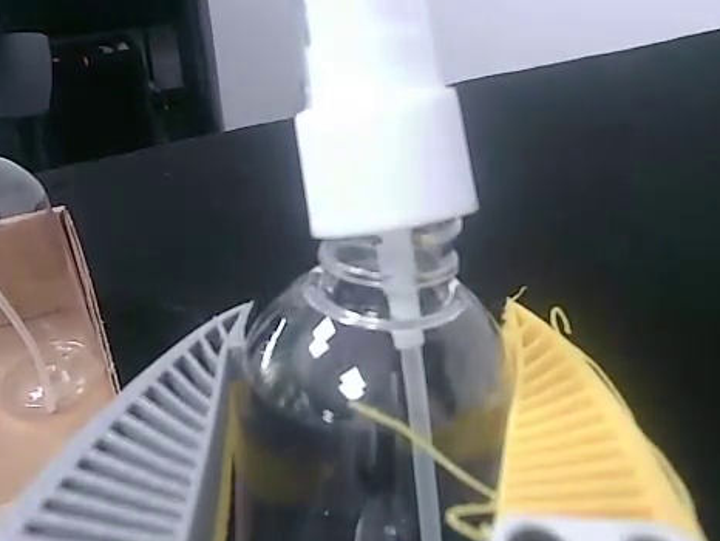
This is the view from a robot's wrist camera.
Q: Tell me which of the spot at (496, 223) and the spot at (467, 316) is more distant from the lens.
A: the spot at (496, 223)
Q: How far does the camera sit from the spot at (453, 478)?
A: 0.098m
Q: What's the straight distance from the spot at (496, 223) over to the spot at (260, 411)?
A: 0.338m
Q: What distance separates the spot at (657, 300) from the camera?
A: 0.360m
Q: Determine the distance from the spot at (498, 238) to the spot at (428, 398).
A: 0.323m
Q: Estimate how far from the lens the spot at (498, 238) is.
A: 0.410m
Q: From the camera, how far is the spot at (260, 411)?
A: 0.104m
